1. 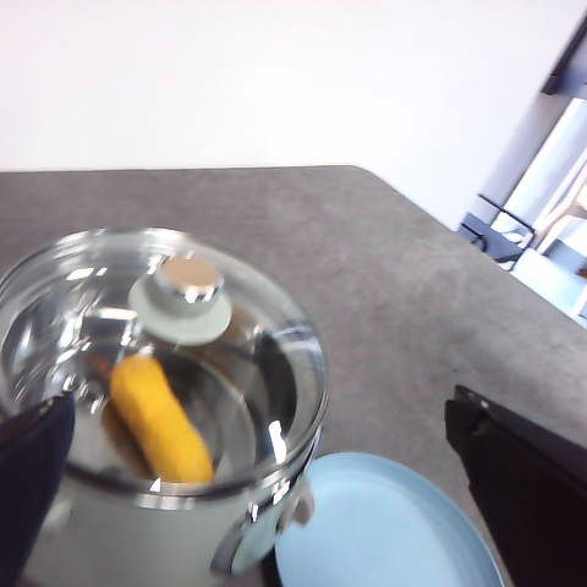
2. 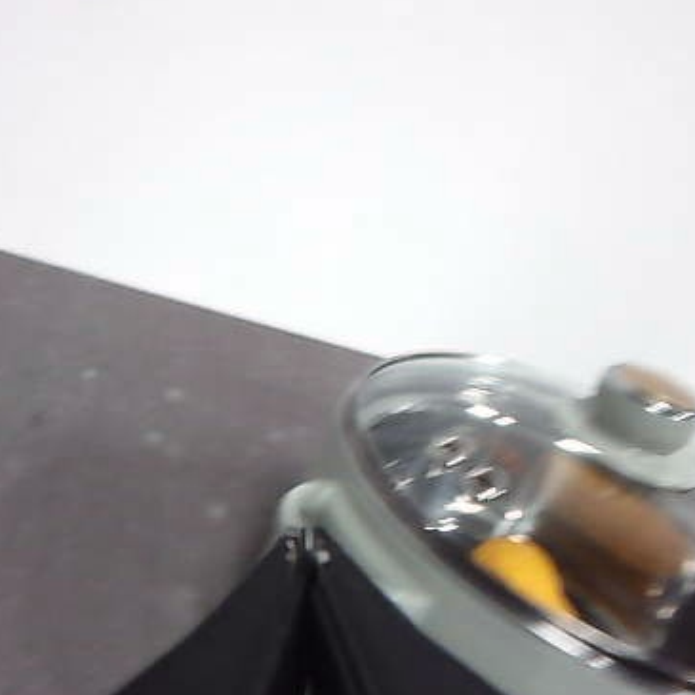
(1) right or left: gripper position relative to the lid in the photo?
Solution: left
